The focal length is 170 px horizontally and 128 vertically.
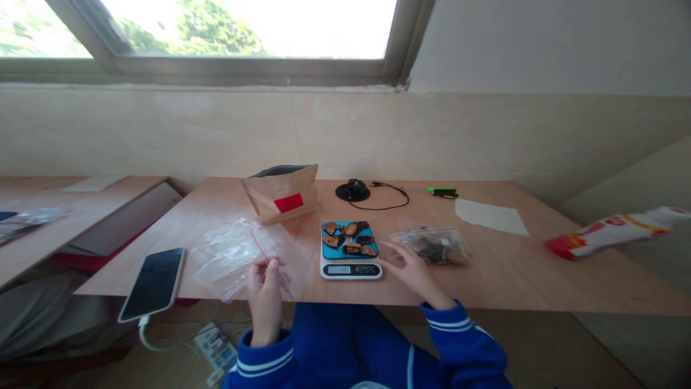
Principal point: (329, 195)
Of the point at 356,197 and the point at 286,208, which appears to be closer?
the point at 286,208

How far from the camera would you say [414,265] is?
31.1 cm

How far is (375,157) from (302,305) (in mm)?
602

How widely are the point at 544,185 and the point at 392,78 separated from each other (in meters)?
0.78

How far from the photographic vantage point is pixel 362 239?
0.41 meters

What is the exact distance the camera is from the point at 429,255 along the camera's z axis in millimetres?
381

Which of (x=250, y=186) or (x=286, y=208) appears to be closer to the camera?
(x=250, y=186)

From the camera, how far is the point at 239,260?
0.39m

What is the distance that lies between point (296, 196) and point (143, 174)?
70.2 cm

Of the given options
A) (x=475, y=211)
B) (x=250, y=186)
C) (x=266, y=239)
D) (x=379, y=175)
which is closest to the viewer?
(x=250, y=186)

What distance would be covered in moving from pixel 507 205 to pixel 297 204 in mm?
681

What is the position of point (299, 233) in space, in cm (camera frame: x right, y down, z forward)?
(-8.5, 14.0, 48.2)

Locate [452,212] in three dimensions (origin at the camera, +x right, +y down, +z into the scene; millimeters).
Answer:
(380, 68, 534)

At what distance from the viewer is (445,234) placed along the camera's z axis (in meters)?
0.44

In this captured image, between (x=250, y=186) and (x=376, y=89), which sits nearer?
(x=250, y=186)

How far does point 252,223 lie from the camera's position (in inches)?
18.70

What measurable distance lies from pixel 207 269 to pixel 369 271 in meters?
0.35

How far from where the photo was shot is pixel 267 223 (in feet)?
1.54

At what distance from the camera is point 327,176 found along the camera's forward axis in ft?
2.28

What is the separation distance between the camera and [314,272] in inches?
14.81

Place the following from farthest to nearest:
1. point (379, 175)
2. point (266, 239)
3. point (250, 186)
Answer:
point (379, 175)
point (266, 239)
point (250, 186)

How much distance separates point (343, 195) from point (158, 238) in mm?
545

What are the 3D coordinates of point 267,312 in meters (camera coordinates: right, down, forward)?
(-0.086, 0.212, 0.235)
